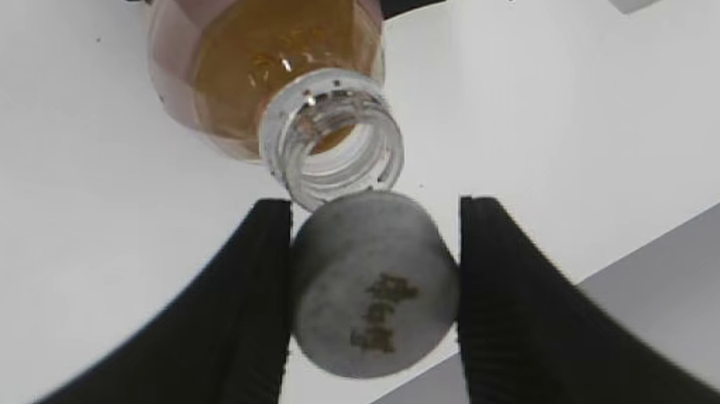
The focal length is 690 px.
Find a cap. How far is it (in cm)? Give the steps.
Pixel: (375, 285)
Endpoints: (375, 190), (375, 377)
Span in pixels = 377 − 190 = 187 px
Actual span ≈ 3.0 cm
Distance from the camera = focal length × actual span ÷ span in pixels = 690 × 3.0 ÷ 187 = 11.1 cm
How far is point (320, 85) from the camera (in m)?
0.14
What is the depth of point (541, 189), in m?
0.48
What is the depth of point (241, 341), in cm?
7.9
